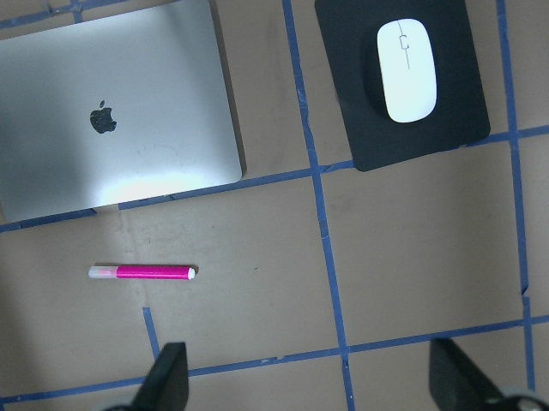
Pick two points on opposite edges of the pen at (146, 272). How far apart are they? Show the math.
Physical span ≈ 14.0 cm
Opposite edges: (88, 271), (195, 273)
Span in pixels = √((195 - 88)² + (273 - 271)²) = 107 px
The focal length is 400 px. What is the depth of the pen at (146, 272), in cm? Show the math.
Depth = focal length × physical span / span in pixels = 400 × 14.0 / 107 = 52.3 cm
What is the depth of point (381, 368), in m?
0.532
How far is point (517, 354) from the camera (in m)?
0.523
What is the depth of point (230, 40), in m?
0.467
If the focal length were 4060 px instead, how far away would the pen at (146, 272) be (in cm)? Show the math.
Depth = focal length × physical span / span in pixels = 4060 × 14.0 / 107 = 531.2 cm
